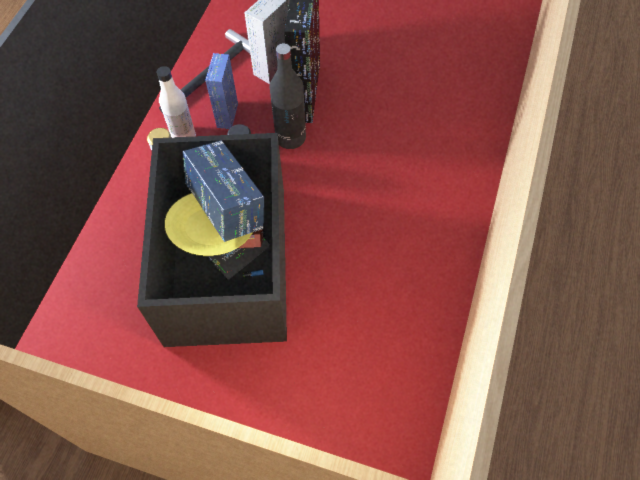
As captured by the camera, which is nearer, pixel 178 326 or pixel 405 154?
pixel 178 326

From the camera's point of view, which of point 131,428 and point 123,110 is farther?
point 123,110

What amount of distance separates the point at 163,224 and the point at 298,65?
469mm

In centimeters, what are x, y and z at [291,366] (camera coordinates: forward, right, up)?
(138.0, -5.9, -26.2)

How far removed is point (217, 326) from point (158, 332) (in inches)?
4.78

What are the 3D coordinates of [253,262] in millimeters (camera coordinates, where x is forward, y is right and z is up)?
(1493, -149, -50)

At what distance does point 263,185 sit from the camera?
1543mm

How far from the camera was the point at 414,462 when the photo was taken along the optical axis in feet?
4.219

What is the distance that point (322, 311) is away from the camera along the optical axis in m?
1.438

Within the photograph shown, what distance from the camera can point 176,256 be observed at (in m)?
1.502

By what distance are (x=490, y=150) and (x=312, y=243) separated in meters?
0.504

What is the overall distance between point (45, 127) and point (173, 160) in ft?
2.154

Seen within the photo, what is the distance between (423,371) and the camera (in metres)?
1.371

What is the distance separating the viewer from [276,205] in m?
1.309

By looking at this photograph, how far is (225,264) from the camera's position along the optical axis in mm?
1403

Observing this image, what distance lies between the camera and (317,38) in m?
1.631

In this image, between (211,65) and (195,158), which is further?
(211,65)

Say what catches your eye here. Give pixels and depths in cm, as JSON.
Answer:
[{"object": "bottle", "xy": [287, 101], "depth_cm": 148.6}]
